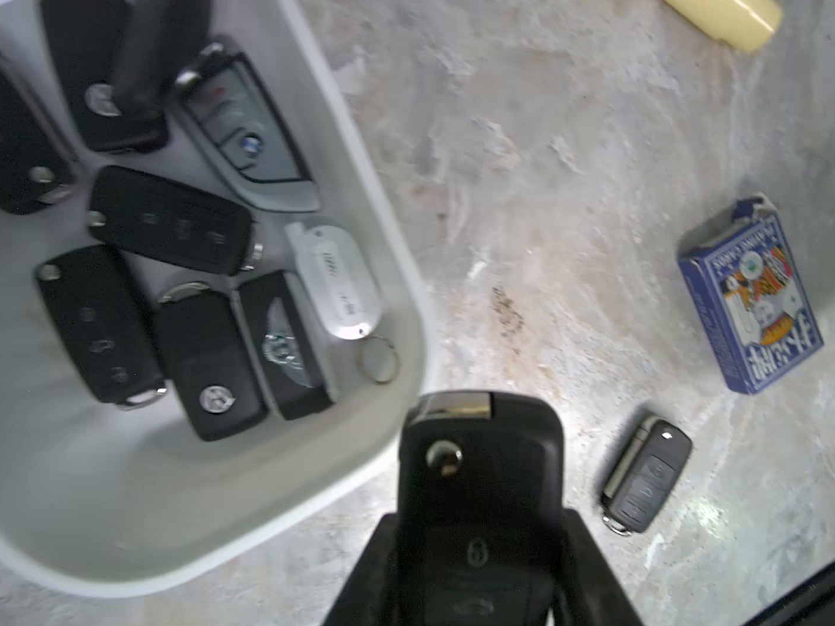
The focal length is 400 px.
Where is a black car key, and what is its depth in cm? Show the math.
Location: (151, 216)
Edge pixels: (164, 261), (188, 185)
Apparent size = √((188 − 164)² + (261 − 185)²) = 80 px
Physical size ≈ 3.4 cm
Depth = focal length × physical size / apparent size = 400 × 3.4 / 80 = 17.0 cm
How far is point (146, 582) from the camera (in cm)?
14.2
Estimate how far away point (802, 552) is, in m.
0.277
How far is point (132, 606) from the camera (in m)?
0.199
